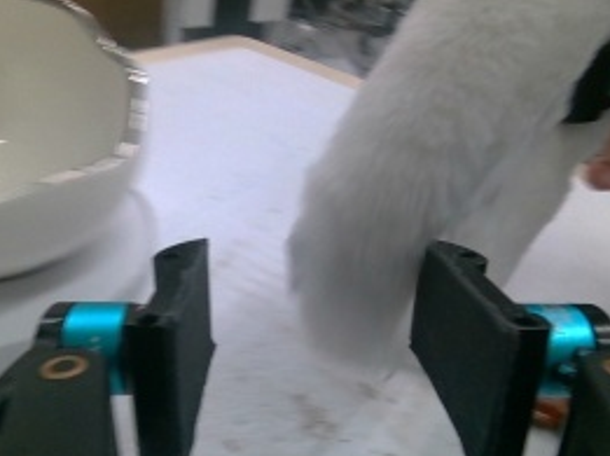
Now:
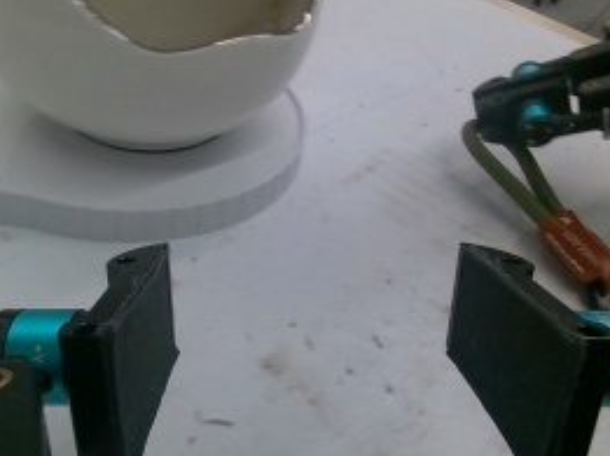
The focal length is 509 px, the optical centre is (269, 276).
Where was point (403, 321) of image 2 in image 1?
[255, 418]
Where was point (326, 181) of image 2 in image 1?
hidden
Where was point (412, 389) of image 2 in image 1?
out of view
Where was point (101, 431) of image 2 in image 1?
on the gripper
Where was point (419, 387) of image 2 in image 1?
out of view
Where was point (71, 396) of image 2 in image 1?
on the gripper
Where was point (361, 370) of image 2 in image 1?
out of view
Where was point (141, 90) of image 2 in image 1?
out of view
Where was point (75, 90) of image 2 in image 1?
out of view
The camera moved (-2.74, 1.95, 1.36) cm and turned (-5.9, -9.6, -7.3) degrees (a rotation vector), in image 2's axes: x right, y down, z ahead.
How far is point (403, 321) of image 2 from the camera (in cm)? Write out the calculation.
Same point in image 1: (255, 418)
Lens distortion: small
With the camera's turn undone = (255, 418) rotated by (5.9, 9.6, 7.3) degrees = (325, 366)
Parallax in x = 325 - 403 = -78 px
Pixels from centre = 325 - 269 = 56 px
Depth = (focal length * move right - pixels from centre * move ahead) / parallax = (509 * (-2.74) - 56 * 1.36) / (-78) = (-1394.66 - 76.16) / (-78) = -1470.82 / (-78) = 18.9 cm
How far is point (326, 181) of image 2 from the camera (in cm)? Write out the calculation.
Same point in image 1: hidden, so can't triangulate
Depth ≈ 24.6 cm
